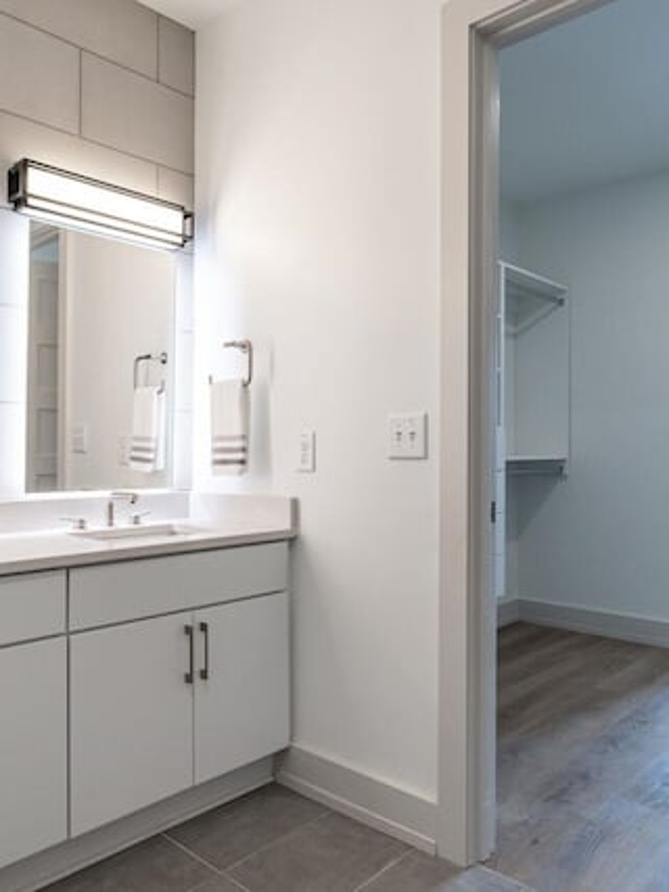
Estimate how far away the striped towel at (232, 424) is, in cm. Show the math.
Endpoints: (230, 378), (230, 470)
Actual size ≈ 31.4 cm
Apparent size = 470 − 378 = 92 px
Focal length ≈ 710 px
Distance from the camera = focal length × actual size ÷ apparent size = 710 × 31.4 ÷ 92 = 242.3 cm
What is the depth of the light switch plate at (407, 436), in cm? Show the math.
Endpoints: (408, 413), (408, 460)
Actual size ≈ 13.4 cm
Apparent size = 460 − 413 = 47 px
Distance from the camera = focal length × actual size ÷ apparent size = 710 × 13.4 ÷ 47 = 202.4 cm
